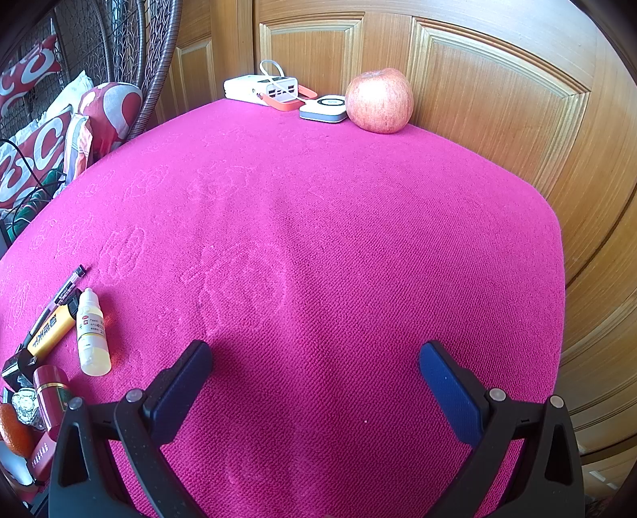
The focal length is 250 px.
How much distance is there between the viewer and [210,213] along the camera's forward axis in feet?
0.563

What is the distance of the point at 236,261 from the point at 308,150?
0.144 metres

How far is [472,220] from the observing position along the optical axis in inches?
6.78

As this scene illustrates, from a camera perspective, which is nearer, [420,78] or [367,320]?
[367,320]

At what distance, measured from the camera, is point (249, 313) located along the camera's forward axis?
123 mm

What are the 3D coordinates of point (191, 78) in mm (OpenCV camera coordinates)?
(-344, -501, 481)

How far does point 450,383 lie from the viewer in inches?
2.90

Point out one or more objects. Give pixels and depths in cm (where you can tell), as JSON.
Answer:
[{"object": "white-grey puck", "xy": [324, 107], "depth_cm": 28.2}, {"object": "yellow marker", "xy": [50, 331]}, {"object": "white charging hub", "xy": [261, 88], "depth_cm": 31.8}, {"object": "small dropper bottle", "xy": [92, 333]}, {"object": "red cylinder tin", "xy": [50, 394]}, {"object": "apple", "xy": [379, 100], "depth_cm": 22.5}]

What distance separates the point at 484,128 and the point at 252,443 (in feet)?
1.270

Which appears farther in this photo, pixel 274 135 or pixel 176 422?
pixel 274 135

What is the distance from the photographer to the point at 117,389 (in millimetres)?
88

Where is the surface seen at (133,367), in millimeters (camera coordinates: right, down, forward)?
(-101, 58, 98)

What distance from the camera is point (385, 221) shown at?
0.167m

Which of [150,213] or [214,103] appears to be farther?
[214,103]

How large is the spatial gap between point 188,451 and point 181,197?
188 mm

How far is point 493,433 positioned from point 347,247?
126mm

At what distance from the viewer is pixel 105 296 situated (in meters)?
0.124

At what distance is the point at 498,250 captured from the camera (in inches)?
6.01
